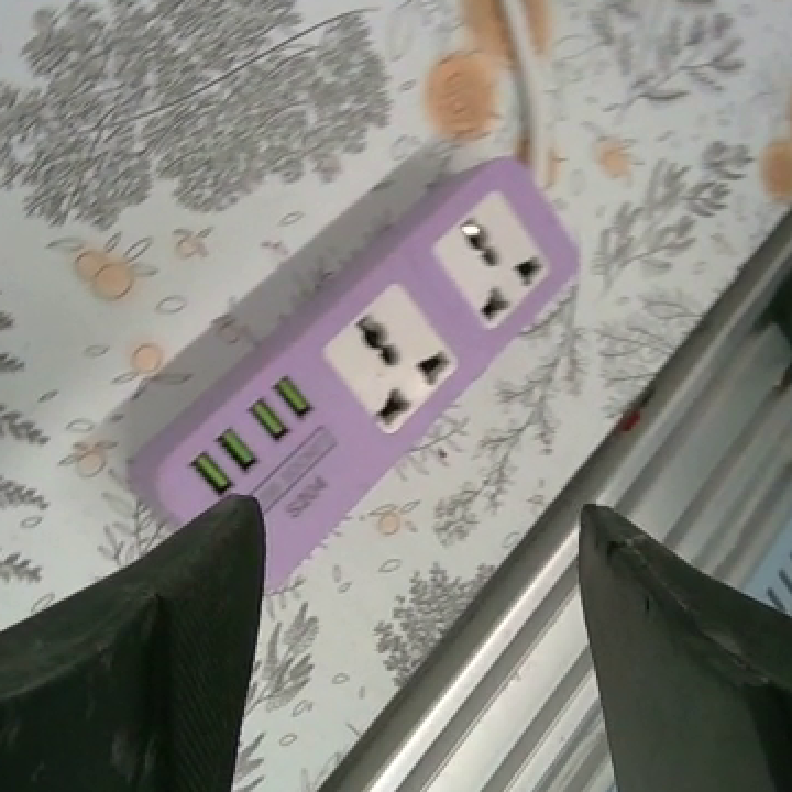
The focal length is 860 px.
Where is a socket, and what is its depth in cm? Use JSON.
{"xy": [315, 416], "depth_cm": 24.7}
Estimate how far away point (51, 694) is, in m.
0.07
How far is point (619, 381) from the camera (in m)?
0.34
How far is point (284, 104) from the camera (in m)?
0.28
